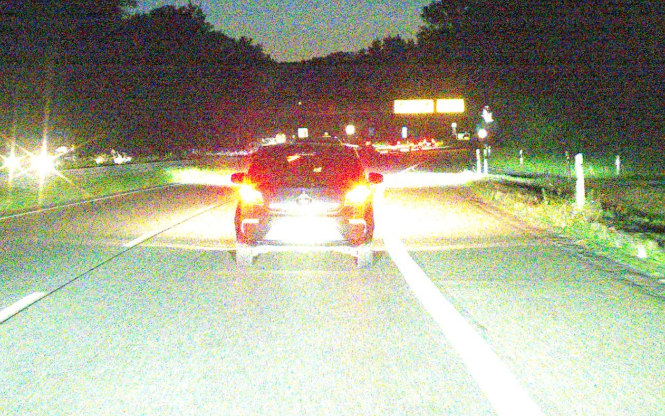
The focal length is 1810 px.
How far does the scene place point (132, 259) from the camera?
23558 millimetres

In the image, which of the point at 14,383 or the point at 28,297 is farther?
the point at 28,297

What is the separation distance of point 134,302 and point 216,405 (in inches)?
262

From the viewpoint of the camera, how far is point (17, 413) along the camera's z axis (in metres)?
10.3

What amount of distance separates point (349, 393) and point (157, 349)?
2584mm

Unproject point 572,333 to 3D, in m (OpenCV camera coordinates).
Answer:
(1.95, 1.02, 14.75)

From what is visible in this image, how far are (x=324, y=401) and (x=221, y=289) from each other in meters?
8.09

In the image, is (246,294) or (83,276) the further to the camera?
(83,276)

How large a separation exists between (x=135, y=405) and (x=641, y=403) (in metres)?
3.03

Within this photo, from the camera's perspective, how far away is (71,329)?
1473 cm

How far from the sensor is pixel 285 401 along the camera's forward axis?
1083cm

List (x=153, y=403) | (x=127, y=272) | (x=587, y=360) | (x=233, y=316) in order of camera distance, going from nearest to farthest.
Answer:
(x=153, y=403), (x=587, y=360), (x=233, y=316), (x=127, y=272)

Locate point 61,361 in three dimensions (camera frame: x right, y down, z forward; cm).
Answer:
(-190, 107, 1264)

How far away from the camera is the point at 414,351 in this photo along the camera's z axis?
13.5 metres

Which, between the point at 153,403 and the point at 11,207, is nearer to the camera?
the point at 153,403

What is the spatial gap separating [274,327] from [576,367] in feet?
10.6

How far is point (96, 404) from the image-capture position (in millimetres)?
10596

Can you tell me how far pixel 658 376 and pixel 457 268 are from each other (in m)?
10.1

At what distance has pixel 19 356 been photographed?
505 inches

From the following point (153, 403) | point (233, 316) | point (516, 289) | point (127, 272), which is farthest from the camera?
point (127, 272)

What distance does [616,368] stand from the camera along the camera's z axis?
41.3ft

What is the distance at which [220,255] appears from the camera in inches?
971

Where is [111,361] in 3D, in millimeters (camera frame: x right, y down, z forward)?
(-1546, 1069, 12642)
